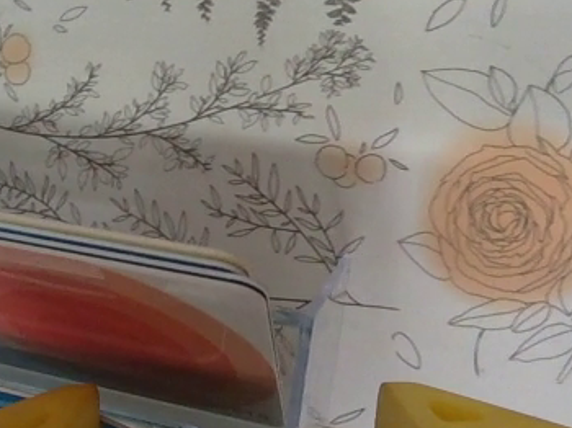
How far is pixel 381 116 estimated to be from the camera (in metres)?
0.176

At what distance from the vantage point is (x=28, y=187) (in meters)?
0.191

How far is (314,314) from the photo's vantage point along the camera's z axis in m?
0.179

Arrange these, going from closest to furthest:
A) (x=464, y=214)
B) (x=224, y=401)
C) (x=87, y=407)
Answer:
1. (x=87, y=407)
2. (x=224, y=401)
3. (x=464, y=214)

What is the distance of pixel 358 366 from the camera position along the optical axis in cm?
17.8

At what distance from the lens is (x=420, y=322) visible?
0.176m

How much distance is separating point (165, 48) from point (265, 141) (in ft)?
0.135

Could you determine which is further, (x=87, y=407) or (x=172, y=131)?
(x=172, y=131)

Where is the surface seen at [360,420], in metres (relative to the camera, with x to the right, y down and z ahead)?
(0.020, 0.056, 0.179)

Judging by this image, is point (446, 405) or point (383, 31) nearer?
point (446, 405)

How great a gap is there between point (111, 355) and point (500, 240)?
11.1cm

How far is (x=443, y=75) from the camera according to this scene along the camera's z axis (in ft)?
0.568

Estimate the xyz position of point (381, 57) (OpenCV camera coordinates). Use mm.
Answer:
(26, -43, 175)

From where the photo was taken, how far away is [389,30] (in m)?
0.175

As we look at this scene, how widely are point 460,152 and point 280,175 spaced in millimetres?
49

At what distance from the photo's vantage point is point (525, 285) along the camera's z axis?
0.563ft

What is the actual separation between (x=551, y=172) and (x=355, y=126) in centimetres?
5.2
